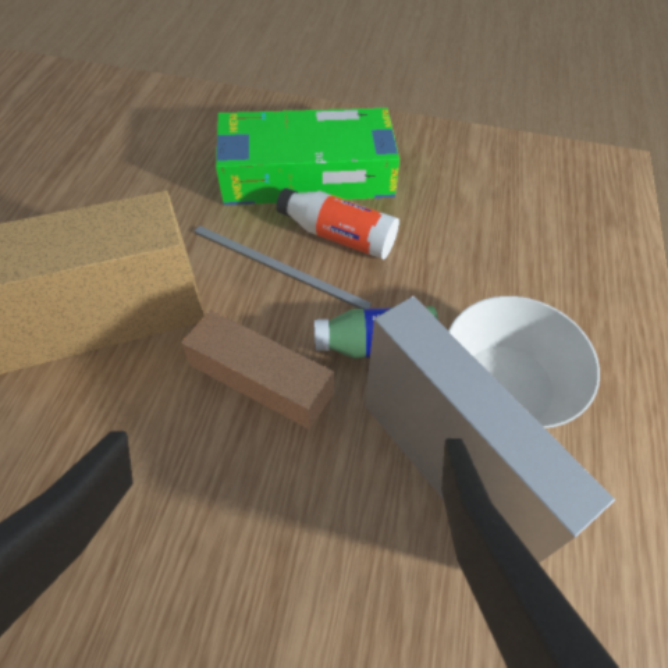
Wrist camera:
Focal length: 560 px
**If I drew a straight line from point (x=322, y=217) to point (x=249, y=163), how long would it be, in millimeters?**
Approximately 104 millimetres.

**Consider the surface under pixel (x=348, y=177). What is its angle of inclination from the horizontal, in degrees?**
Approximately 90°.

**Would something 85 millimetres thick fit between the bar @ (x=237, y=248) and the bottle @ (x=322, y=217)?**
No.

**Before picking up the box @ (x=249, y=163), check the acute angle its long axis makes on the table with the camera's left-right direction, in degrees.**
Approximately 5°.

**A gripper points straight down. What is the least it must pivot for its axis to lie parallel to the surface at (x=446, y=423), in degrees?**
Approximately 0°.

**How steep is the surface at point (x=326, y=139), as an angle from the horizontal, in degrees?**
Approximately 0°.

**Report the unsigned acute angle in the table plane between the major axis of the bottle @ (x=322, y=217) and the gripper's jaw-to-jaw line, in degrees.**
Approximately 23°.

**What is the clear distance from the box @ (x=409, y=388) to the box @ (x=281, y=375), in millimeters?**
Approximately 32 millimetres.

